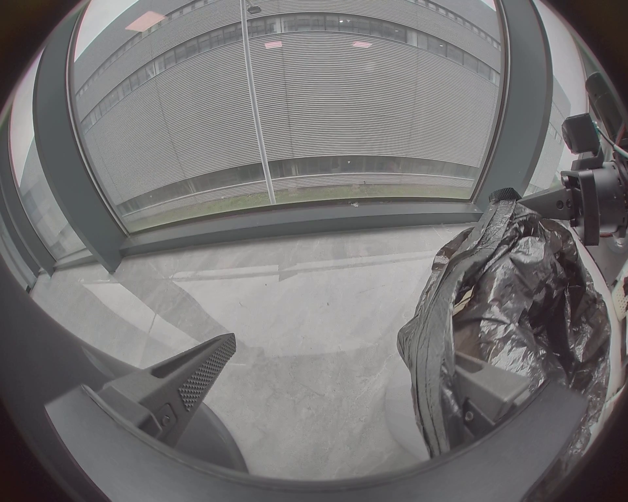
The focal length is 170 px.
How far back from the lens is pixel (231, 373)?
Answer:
23.0 cm.
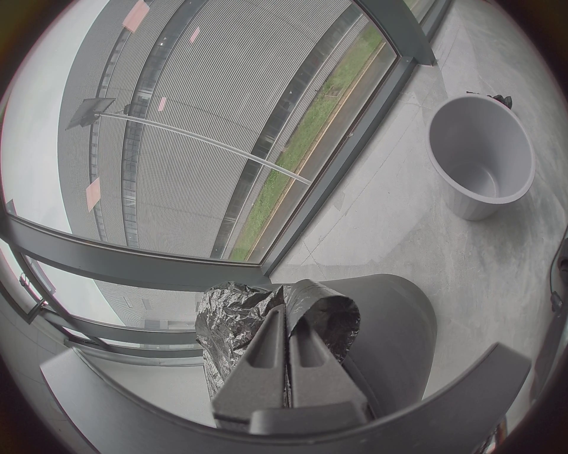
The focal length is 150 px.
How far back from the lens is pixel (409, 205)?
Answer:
39.6 cm.
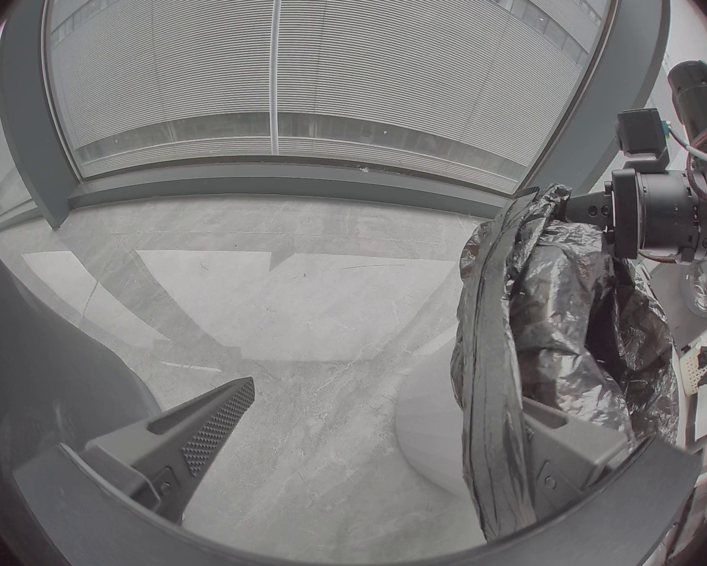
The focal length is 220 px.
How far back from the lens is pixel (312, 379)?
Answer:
25.6 cm.
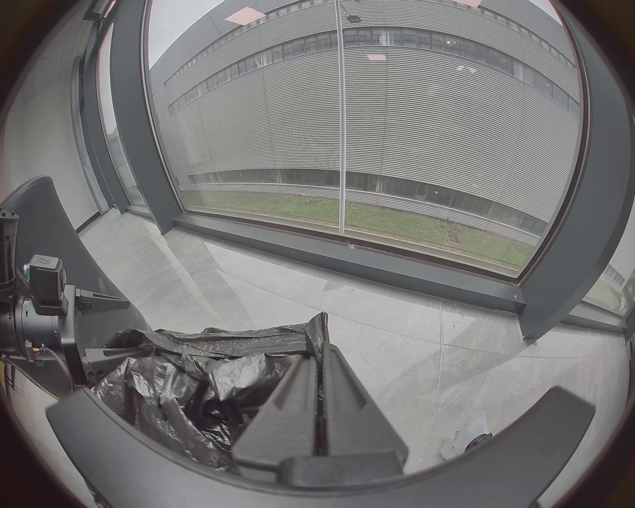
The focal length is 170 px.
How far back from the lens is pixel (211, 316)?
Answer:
36.4 cm.
